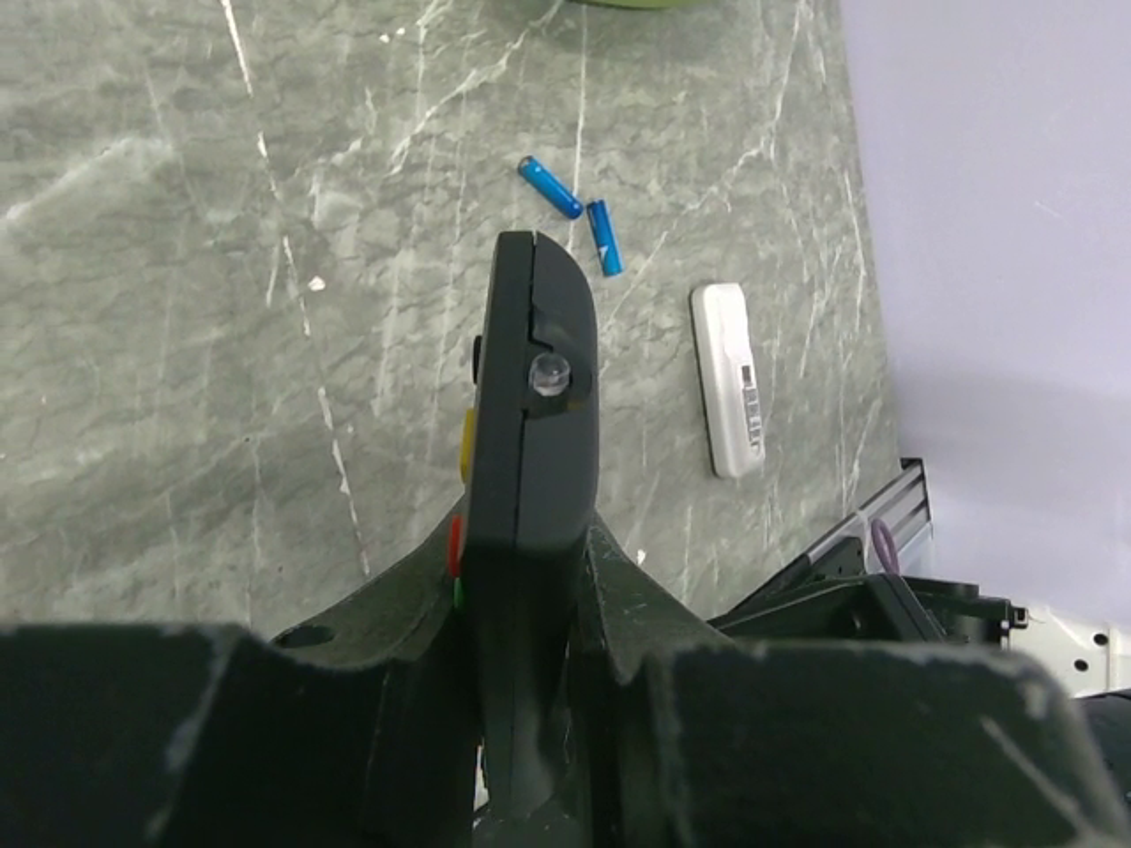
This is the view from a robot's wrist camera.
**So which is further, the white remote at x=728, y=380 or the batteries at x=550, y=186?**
The white remote lies farther out.

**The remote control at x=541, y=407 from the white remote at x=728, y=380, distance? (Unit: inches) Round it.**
My estimate is 16 in.

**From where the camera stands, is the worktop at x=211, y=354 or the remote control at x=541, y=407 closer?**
It looks like the remote control is nearer.

